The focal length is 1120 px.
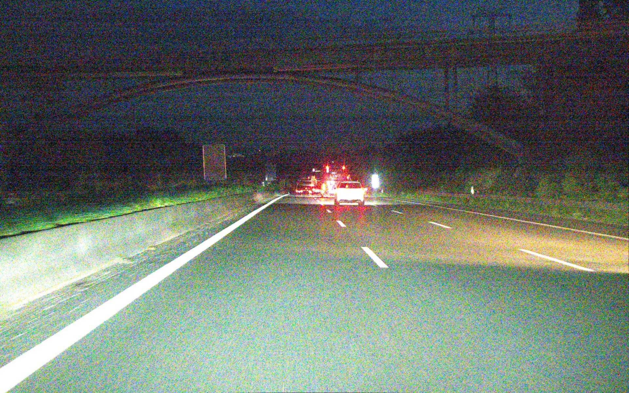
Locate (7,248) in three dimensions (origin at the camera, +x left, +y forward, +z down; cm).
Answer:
(351, 1291, 64)

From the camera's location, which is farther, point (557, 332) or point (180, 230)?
point (180, 230)

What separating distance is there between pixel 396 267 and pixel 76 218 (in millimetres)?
5586

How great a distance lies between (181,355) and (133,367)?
0.73m

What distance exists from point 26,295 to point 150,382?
5109 mm

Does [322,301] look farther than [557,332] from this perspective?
Yes

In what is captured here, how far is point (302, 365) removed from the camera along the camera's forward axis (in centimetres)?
923

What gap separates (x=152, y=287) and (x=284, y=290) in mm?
1863

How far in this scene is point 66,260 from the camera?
15.9m

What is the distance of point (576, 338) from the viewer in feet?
36.0

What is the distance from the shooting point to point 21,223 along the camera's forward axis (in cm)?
1506

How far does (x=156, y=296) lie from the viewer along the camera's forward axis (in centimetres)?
1439

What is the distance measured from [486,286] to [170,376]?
334 inches

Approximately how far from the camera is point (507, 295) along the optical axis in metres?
15.0

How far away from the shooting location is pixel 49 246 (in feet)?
49.2

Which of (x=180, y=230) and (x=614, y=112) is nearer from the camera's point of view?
(x=180, y=230)

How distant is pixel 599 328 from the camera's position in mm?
11697

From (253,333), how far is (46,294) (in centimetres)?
397

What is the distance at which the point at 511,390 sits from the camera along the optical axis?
8.14 metres

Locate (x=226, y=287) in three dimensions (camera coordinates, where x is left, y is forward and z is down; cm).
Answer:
(121, 1580, 132)

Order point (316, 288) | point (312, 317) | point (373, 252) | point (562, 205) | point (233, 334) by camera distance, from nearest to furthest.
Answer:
point (233, 334) → point (312, 317) → point (316, 288) → point (373, 252) → point (562, 205)

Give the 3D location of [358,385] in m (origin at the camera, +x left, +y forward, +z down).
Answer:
(-0.34, 8.25, 1.41)

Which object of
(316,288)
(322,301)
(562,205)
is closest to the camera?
(322,301)
